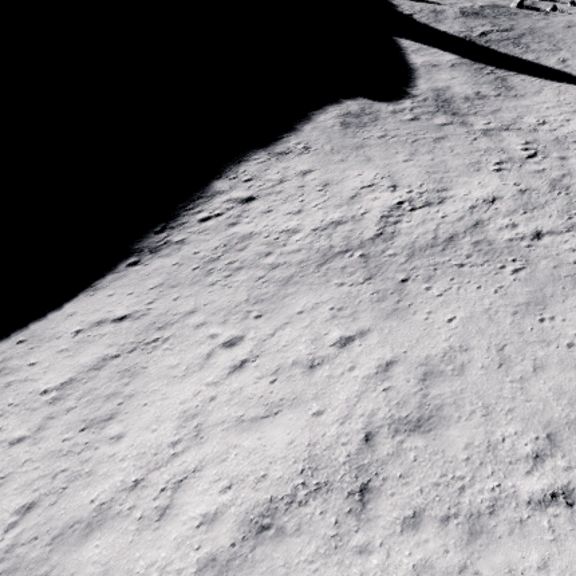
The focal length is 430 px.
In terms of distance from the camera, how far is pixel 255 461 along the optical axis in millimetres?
10136

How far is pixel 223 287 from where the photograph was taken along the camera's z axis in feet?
50.4

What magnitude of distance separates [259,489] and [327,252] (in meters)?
9.37

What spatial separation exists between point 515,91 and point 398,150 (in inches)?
673

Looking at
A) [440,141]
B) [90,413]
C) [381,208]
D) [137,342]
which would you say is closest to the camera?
[90,413]

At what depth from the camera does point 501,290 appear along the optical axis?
1426cm

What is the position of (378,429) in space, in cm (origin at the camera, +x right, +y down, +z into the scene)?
(221, 345, 1057)

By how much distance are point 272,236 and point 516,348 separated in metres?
9.78

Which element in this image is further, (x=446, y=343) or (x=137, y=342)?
(x=137, y=342)

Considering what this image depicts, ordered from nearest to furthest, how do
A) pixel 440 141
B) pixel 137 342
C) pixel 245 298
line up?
pixel 137 342 → pixel 245 298 → pixel 440 141

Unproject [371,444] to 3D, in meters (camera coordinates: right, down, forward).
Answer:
(1.99, 3.70, 10.28)

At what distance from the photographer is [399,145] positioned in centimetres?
2418

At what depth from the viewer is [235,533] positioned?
8.91 meters

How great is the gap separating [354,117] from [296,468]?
934 inches

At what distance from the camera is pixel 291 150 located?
23552 mm

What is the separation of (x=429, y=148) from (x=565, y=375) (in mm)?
16277

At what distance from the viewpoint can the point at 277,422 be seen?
10.9m

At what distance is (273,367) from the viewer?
12.4 m

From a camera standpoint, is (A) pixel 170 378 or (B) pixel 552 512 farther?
(A) pixel 170 378

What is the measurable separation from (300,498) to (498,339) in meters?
7.33

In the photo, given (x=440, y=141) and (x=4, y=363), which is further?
(x=440, y=141)

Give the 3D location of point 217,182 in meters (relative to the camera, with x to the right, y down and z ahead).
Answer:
(-3.48, -5.21, 21.07)

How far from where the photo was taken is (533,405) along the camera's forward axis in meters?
10.7
